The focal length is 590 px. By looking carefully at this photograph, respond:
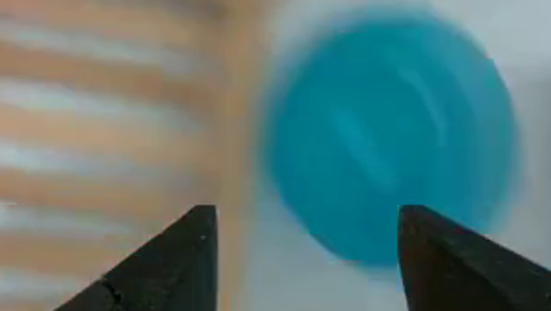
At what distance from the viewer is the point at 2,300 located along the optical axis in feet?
0.790

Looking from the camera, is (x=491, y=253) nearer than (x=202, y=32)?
Yes

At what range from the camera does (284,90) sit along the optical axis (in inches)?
11.43

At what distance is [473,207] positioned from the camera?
0.309 meters

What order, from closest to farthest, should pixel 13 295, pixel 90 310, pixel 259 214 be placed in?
pixel 90 310
pixel 13 295
pixel 259 214

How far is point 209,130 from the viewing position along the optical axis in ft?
0.902

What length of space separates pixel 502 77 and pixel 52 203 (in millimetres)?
247

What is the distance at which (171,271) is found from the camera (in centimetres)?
7.7

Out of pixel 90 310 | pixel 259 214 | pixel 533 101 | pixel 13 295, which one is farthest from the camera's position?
pixel 533 101

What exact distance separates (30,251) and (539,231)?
26.4 centimetres

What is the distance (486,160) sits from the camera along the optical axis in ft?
1.025

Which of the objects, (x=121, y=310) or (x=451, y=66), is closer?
(x=121, y=310)

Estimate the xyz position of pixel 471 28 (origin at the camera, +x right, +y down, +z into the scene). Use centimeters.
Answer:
(10.9, -7.1, 33.1)

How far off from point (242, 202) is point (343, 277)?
0.221 ft

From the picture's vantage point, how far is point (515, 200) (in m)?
0.331

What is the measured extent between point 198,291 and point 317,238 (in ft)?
0.677

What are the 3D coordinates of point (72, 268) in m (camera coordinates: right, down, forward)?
(-0.087, 0.048, 0.251)

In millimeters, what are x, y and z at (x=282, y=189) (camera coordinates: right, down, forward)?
(3, 16, 286)

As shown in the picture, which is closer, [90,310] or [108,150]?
[90,310]

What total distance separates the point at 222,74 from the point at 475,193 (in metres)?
0.144

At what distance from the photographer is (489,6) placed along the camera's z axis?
33.6 centimetres

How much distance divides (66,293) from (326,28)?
6.92 inches

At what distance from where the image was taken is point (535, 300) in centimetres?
7.1
